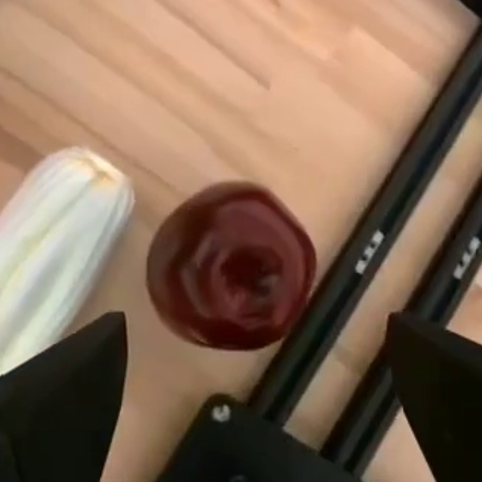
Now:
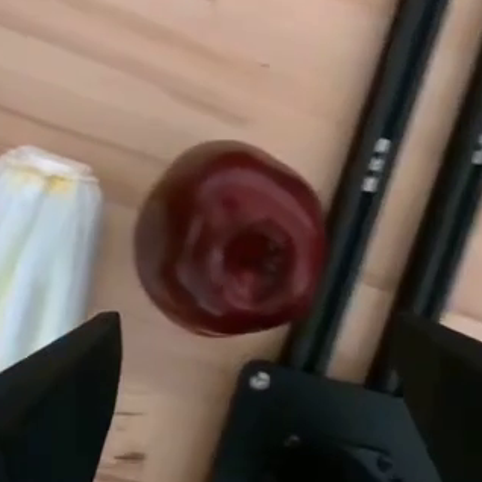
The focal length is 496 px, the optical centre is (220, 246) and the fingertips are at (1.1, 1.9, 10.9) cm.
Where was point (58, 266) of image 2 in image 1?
[83, 244]
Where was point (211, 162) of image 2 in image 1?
[232, 193]
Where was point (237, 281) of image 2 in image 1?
[230, 295]
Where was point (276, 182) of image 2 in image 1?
[283, 221]
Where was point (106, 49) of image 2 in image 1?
[173, 99]
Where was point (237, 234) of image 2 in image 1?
[241, 251]
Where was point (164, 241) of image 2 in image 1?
[176, 248]
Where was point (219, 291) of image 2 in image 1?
[213, 299]
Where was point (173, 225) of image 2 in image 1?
[188, 235]
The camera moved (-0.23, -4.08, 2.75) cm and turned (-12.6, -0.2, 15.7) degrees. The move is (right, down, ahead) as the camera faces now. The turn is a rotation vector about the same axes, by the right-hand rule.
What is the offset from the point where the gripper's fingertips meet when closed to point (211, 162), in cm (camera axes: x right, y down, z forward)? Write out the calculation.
In image 1: (232, 193)
Lens distortion: small
With the camera's turn undone = (232, 193) rotated by (12.6, 0.2, -15.7) degrees = (203, 78)
Parallax in y = 78 - 162 = -84 px
Pixels from centre = 78 - 246 = -168 px
Depth = (focal length * move down - pixels from centre * move ahead) / parallax = (496 * (-4.08) - (-168) * 2.75) / (-84) = (-2023.68 - (-462)) / (-84) = -1561.68 / (-84) = 18.6 cm
Right of the camera = (x - centre x) * depth / focal length = (211 - 220) * 18.6 / 496 = -0.3 cm
Down from the camera = (y - centre y) * depth / focal length = (162 - 246) * 18.6 / 496 = -3.2 cm
Offset = (right, down, depth) - fingertips = (-0.3, -3.2, 18.6) - (1.1, 1.9, 10.9) = (-1.4, -5.1, 7.7) cm
Would closing now pinch that exact spot? no
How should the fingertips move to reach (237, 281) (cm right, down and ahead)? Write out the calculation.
In image 1: (230, 295)
Lens distortion: small
With the camera's turn undone = (230, 295) rotated by (12.6, 0.2, -15.7) degrees = (230, 182)
Parallax in y = 182 - 281 = -99 px
Pixels from centre = 182 - 246 = -64 px
Depth = (focal length * move down - pixels from centre * move ahead) / parallax = (496 * (-4.08) - (-64) * 2.75) / (-99) = (-2023.68 - (-176)) / (-99) = -1847.68 / (-99) = 18.7 cm
Right of the camera = (x - centre x) * depth / focal length = (237 - 220) * 18.7 / 496 = 0.6 cm
Down from the camera = (y - centre y) * depth / focal length = (281 - 246) * 18.7 / 496 = 1.3 cm
Offset = (right, down, depth) - fingertips = (0.6, 1.3, 18.7) - (1.1, 1.9, 10.9) = (-0.5, -0.6, 7.8) cm
Would closing now pinch that exact spot? no
